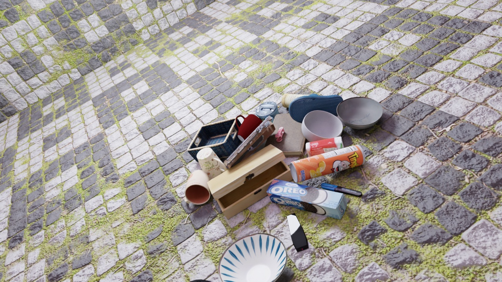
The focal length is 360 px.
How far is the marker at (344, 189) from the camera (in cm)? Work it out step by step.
Edges: (321, 185), (362, 194)
Real size across the line of sight ≈ 12.2 cm
Size in the image = √((362 − 321)² + (194 − 185)²) = 42 px
Depth = focal length × real size / size in the image = 360 × 12.2 / 42 = 104.6 cm
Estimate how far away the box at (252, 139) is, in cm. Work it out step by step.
Edges: (226, 166), (273, 119)
Real size across the line of sight ≈ 22.3 cm
Size in the image = √((273 − 226)² + (166 − 119)²) = 66 px
Depth = focal length × real size / size in the image = 360 × 22.3 / 66 = 121.6 cm
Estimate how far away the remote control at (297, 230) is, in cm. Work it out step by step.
Edges: (290, 214), (303, 250)
Real size across the line of sight ≈ 10.4 cm
Size in the image = √((303 − 290)² + (250 − 214)²) = 38 px
Depth = focal length × real size / size in the image = 360 × 10.4 / 38 = 98.5 cm
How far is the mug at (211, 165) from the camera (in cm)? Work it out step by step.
Edges: (200, 149), (219, 174)
Real size across the line of sight ≈ 11.0 cm
Size in the image = √((219 − 200)² + (174 − 149)²) = 31 px
Depth = focal length × real size / size in the image = 360 × 11.0 / 31 = 127.7 cm
